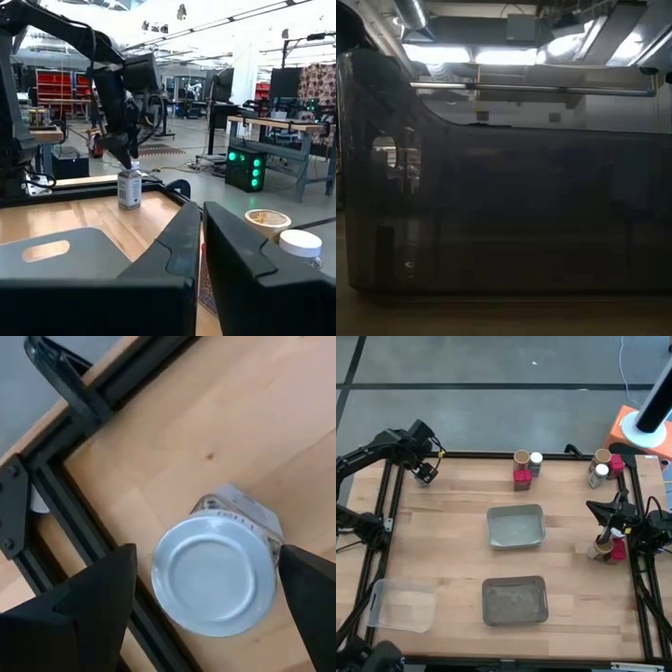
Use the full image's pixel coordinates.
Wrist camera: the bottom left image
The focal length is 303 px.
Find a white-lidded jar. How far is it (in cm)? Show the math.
Position in the image: (216, 575)
Endpoints: (180, 523), (268, 611)
Size in pixels = sqrt((268 - 180)**2 + (611 - 523)**2) = 124 px
True size ~ 4.5 cm
Depth = focal length * true size / size in pixels = 303 * 4.5 / 124 = 11.0 cm
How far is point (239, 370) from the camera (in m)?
0.20
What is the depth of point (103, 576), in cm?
7.8
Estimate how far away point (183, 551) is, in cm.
11.2
